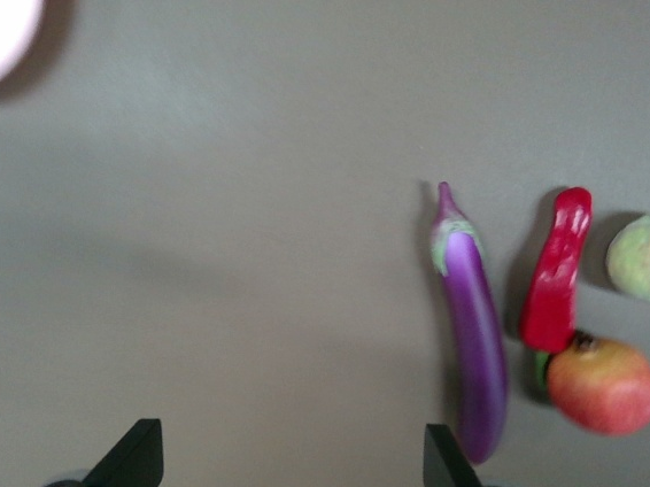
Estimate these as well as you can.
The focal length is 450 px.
To get the long slim glossy purple eggplant located at <454, 241> out of the picture by the shortest sideways route, do I slide it right or left?
Answer: right
Which side edge of the image, left or right, would the red chili pepper located at <549, 310> reach first if pushed sideways along the shortest route out?
Answer: right
From the camera's view, which way should the gripper move to reach the long slim glossy purple eggplant located at <454, 241>: left or right?
Answer: right
